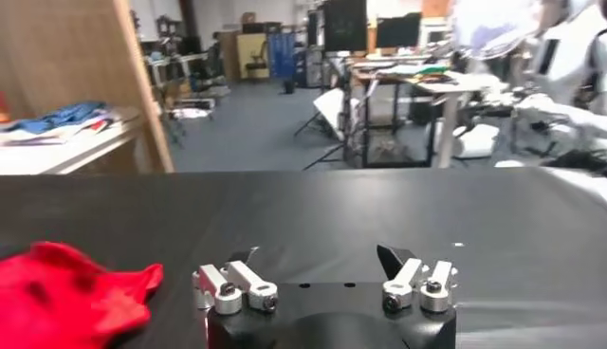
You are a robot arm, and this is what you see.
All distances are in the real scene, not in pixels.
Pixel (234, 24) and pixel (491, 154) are 5.62 m apart.
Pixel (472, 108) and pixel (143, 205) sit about 1.38 m from each other.
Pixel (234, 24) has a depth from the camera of 6.34 m.
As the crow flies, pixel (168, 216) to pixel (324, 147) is 2.63 m.
